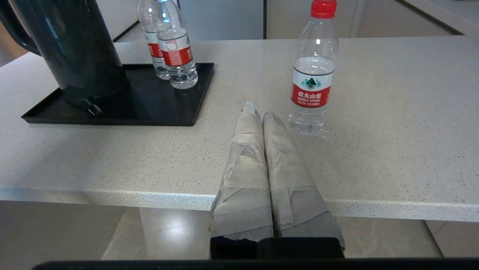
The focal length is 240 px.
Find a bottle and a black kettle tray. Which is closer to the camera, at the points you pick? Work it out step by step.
Bottle: pixel (318, 42), depth: about 32.3 cm
Black kettle tray: pixel (153, 104), depth: about 50.9 cm
Depths: 32.3 < 50.9
Closer: bottle
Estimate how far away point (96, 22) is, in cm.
46.0
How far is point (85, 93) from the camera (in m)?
0.507
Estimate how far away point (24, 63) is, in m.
0.702
